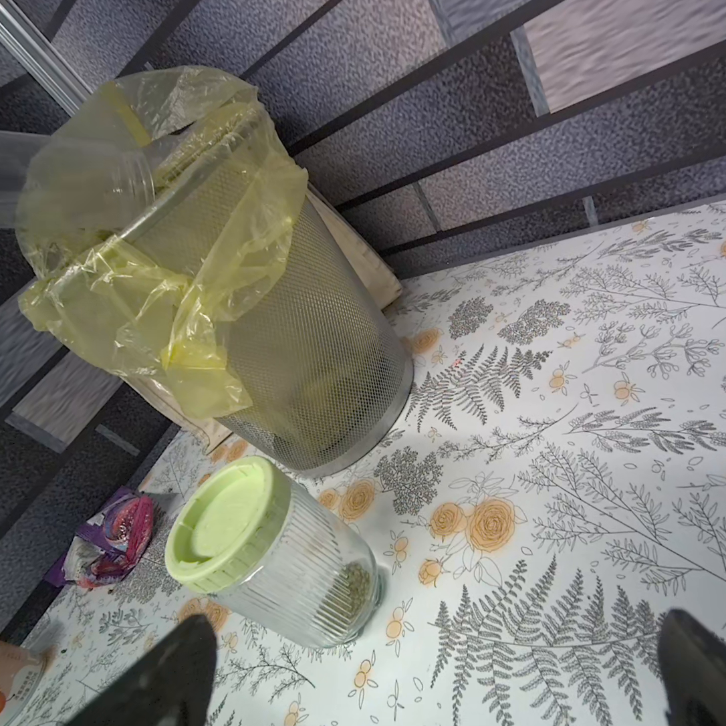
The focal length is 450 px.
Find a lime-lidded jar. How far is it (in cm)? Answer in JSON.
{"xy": [261, 549], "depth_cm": 26.0}
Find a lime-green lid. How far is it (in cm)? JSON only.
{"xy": [230, 521], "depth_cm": 27.9}
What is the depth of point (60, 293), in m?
0.299
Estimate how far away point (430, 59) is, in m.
0.482
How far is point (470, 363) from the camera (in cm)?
46.9
